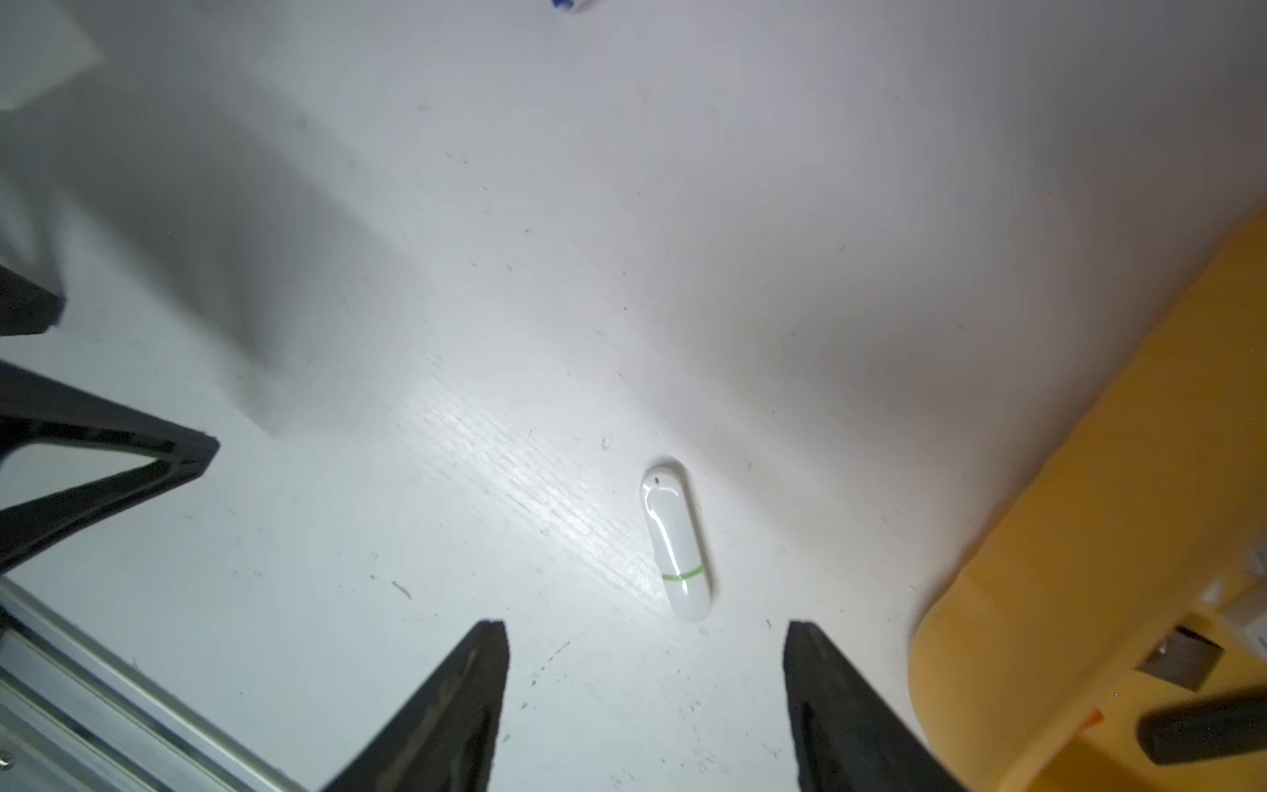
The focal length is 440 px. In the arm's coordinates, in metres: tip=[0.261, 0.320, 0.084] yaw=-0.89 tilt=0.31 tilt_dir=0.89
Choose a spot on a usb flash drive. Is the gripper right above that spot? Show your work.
Usb flash drive: at (675, 542)
Where the gripper would land: (647, 506)
Gap right in the picture ≈ 0.011 m
Gap up in the picture ≈ -0.012 m
Picture right, in the arm's axes = (cos(yaw), sin(yaw)) = (cos(-0.89), sin(-0.89)) = (0.629, -0.777)
Picture up, in the arm's axes = (-sin(yaw), cos(yaw)) = (0.777, 0.629)
Move = gap right · picture right + gap up · picture up = 0.011 · (0.629, -0.777) + (-0.012) · (0.777, 0.629) = (-0.002, -0.016) m
New position = tip + move = (0.261, 0.320) + (-0.002, -0.016) = (0.259, 0.304) m
Distance to move = √((-0.002)² + (-0.016)²) = 0.016 m
Lined up (within 0.02 m)? 0.016 < 0.02, so yes
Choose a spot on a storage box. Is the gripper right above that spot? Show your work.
Storage box: at (1097, 514)
Where the gripper would land: (647, 506)
Gap right in the picture ≈ 0.126 m
Gap up in the picture ≈ 0.016 m
Picture right, in the arm's axes = (cos(yaw), sin(yaw)) = (cos(-0.89), sin(-0.89)) = (0.629, -0.777)
Picture up, in the arm's axes = (-sin(yaw), cos(yaw)) = (0.777, 0.629)
Move = gap right · picture right + gap up · picture up = 0.126 · (0.629, -0.777) + 0.016 · (0.777, 0.629) = (0.092, -0.088) m
New position = tip + move = (0.261, 0.320) + (0.092, -0.088) = (0.353, 0.232) m
Distance to move = √(0.092² + (-0.088)²) = 0.127 m
Lined up (within 0.02 m)? 0.127 ≥ 0.02, so no
